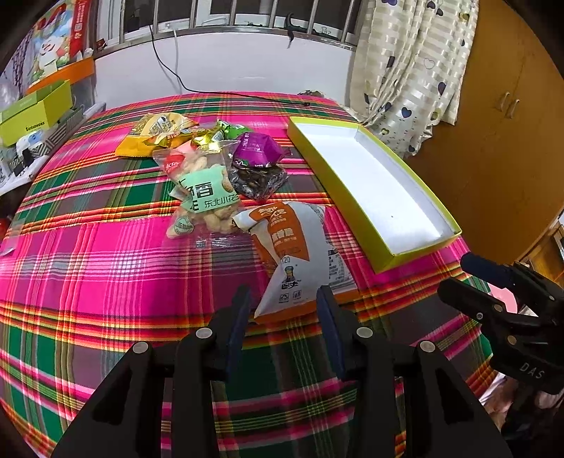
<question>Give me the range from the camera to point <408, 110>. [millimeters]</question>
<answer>Maybe 685 millimeters.</answer>
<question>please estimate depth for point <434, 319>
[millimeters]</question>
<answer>It's roughly 171 millimeters from the lens.</answer>
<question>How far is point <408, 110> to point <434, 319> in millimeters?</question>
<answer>Best guess: 889 millimeters.</answer>
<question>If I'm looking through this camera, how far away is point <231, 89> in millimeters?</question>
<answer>About 660 millimeters.</answer>
